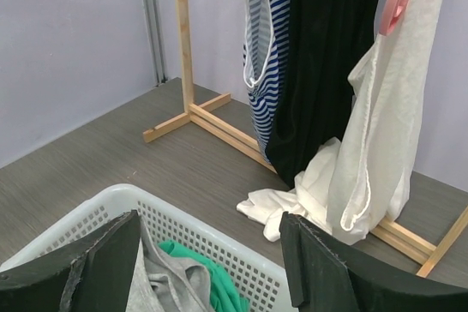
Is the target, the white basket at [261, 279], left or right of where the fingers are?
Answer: right
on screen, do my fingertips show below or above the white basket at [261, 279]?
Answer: above
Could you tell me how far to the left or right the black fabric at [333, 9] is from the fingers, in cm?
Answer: 13.7 centimeters to the right
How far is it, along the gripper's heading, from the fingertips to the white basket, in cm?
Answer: 9.6 centimeters
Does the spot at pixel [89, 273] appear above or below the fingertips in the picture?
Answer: below
